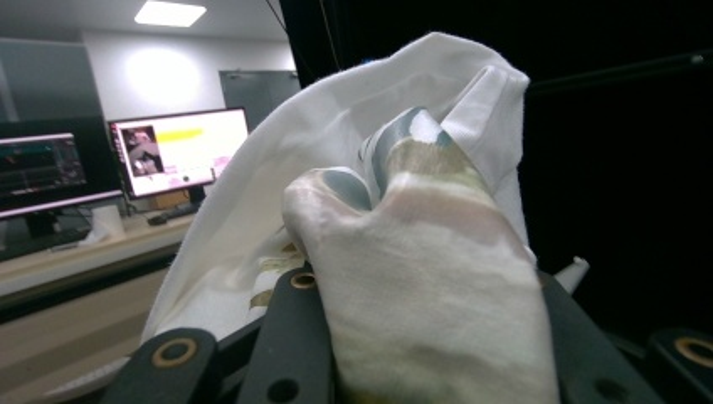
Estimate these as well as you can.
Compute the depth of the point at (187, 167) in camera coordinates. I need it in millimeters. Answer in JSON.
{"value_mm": 1804}
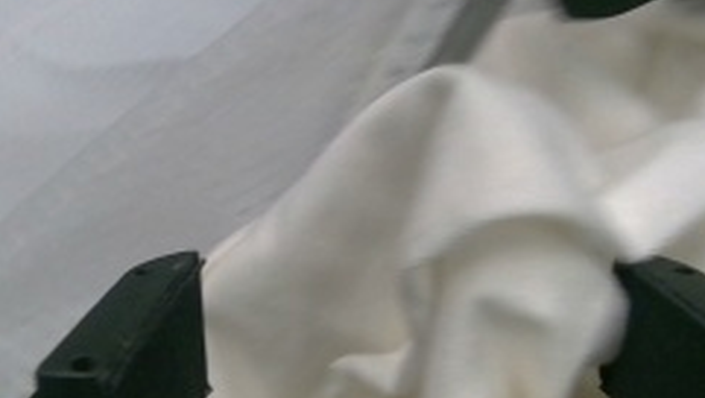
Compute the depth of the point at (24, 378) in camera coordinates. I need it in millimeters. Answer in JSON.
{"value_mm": 194}
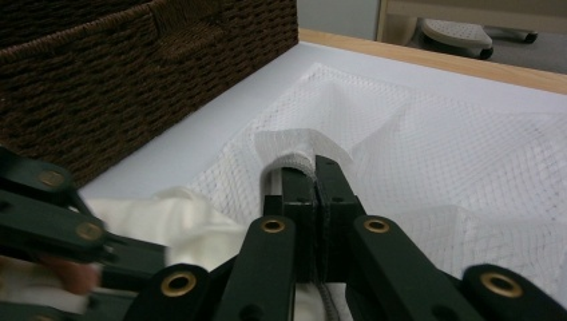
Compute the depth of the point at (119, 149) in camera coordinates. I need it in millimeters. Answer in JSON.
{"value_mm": 280}
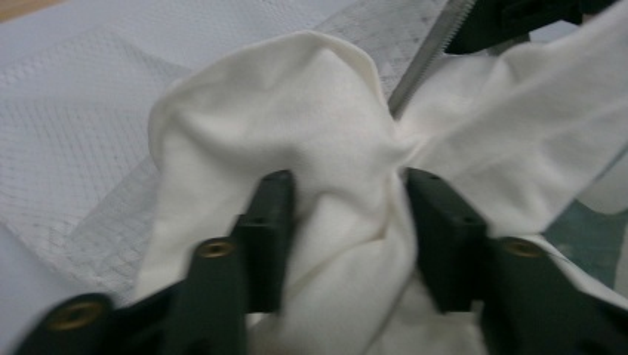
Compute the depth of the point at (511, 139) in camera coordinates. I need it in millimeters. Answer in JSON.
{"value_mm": 98}
